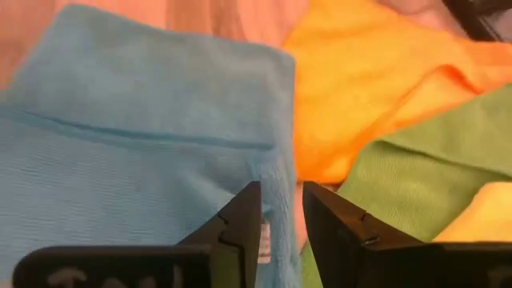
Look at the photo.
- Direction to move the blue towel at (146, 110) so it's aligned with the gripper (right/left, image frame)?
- right
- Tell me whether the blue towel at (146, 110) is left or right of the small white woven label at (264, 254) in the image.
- left
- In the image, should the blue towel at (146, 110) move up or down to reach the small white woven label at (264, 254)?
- down
